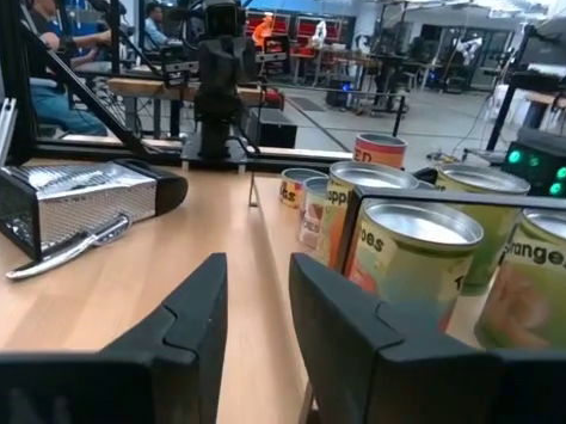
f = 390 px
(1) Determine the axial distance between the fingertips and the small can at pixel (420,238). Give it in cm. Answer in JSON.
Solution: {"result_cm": 9.7}
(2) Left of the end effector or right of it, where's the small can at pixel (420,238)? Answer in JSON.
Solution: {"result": "right"}
